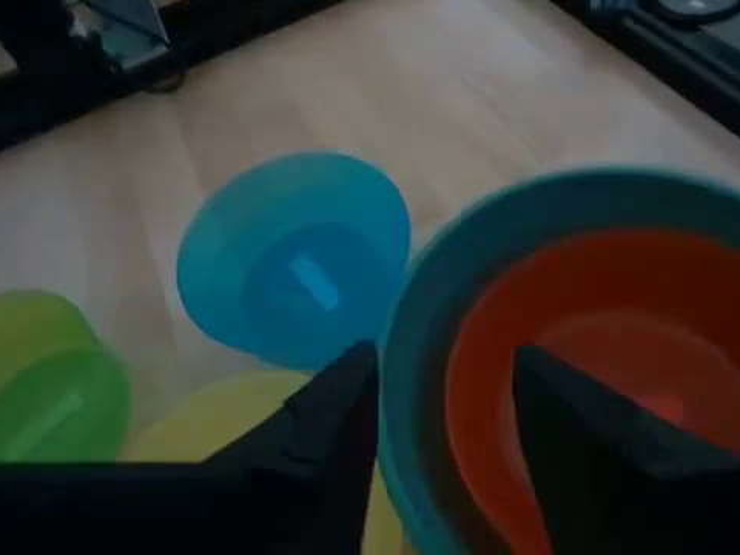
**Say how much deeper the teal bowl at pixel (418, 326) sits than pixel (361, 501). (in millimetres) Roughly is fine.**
By about 87 millimetres.

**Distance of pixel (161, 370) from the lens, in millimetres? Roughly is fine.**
It's 281 millimetres away.

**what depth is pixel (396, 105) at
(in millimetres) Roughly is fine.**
361 millimetres from the camera.

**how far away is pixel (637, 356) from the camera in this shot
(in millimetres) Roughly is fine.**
It's about 186 millimetres away.

